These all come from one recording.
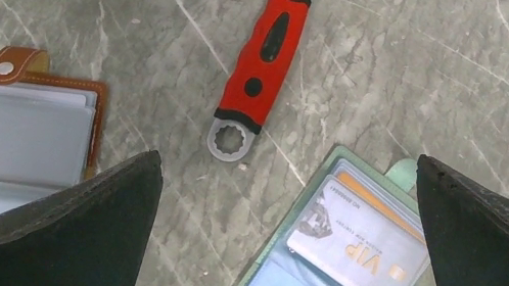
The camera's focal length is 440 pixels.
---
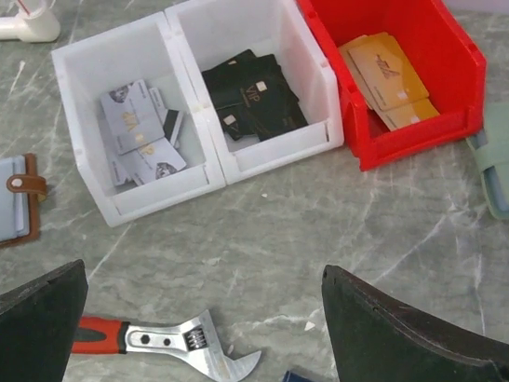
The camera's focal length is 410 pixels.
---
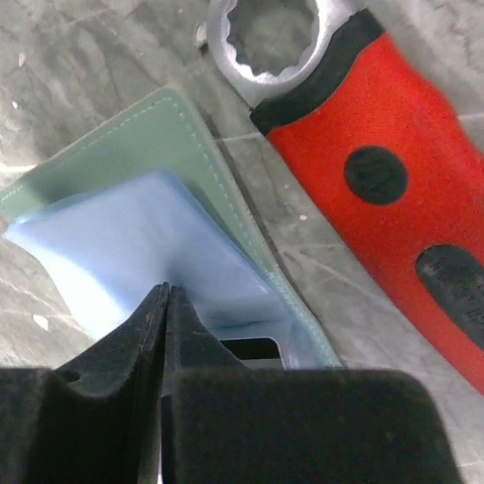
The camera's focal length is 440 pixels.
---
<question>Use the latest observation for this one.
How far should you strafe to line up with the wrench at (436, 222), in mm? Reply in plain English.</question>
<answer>Close to 60 millimeters to the right.</answer>
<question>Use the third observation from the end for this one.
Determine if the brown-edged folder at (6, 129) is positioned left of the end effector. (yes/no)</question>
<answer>Yes.</answer>
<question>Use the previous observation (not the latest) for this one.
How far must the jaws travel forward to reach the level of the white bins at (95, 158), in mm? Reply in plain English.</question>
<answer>214 millimeters in the pointing direction.</answer>
